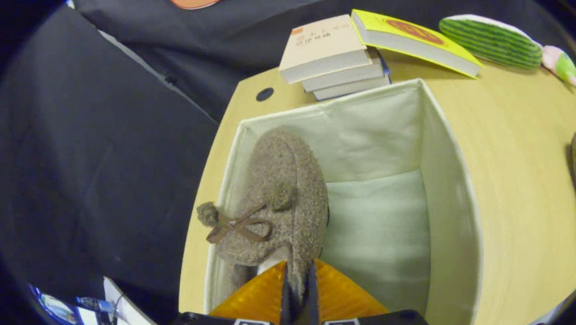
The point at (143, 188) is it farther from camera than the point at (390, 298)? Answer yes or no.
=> Yes.
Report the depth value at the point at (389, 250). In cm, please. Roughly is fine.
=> 24 cm.
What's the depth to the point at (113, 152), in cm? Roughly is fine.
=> 57 cm.
